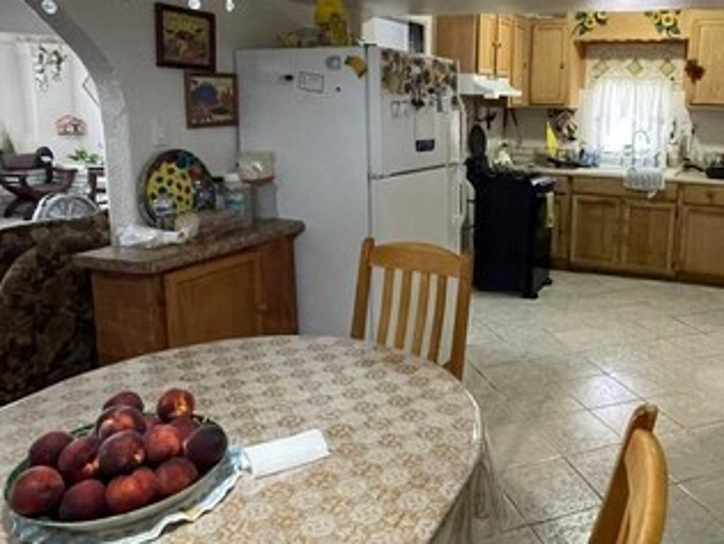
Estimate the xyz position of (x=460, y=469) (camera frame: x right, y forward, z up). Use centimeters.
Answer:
(20, 119, -37)

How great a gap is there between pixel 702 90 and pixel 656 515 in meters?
4.67

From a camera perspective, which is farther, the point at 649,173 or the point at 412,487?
the point at 649,173

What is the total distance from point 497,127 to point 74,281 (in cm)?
386

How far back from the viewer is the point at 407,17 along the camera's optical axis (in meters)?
4.04

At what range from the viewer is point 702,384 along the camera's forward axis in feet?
9.56

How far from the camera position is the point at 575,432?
2628 millimetres

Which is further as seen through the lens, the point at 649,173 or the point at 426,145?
the point at 649,173

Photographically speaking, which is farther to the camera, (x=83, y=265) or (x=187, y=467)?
(x=83, y=265)

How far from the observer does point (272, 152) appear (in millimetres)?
3184

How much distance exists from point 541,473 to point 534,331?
1529 mm

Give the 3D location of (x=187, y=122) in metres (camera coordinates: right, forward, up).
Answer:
(-0.77, 3.02, 0.72)

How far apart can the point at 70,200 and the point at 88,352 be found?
2695mm

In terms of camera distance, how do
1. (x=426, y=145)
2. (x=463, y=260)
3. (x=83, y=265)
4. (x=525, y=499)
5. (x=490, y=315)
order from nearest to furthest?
(x=463, y=260) < (x=525, y=499) < (x=83, y=265) < (x=426, y=145) < (x=490, y=315)

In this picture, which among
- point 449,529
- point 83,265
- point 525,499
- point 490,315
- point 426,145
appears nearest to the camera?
point 449,529

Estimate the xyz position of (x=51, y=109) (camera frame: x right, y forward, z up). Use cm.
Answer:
(-413, 942, 235)

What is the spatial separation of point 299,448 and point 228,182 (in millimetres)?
2043

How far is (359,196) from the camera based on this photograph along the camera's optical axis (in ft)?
9.71

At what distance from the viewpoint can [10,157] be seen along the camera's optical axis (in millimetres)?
8341

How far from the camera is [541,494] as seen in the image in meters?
2.26

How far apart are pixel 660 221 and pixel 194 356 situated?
3.90 metres

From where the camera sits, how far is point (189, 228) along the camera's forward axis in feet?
9.33

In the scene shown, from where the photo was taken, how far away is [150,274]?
2.58 meters
